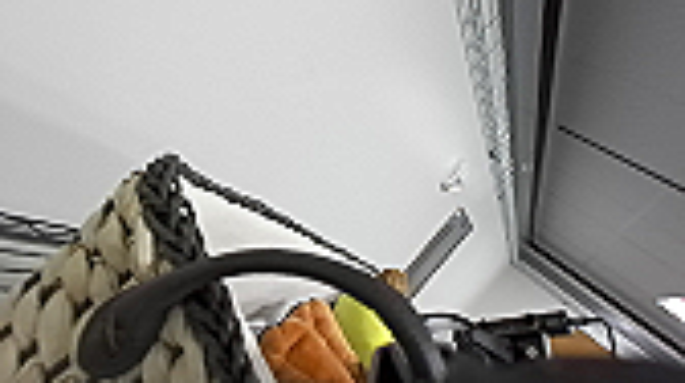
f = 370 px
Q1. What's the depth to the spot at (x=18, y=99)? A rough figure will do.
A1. 17 in

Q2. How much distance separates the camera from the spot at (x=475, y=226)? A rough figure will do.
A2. 83 in

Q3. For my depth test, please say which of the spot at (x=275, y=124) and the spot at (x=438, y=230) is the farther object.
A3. the spot at (x=438, y=230)

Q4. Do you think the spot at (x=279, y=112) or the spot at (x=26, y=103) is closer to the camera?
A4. the spot at (x=26, y=103)

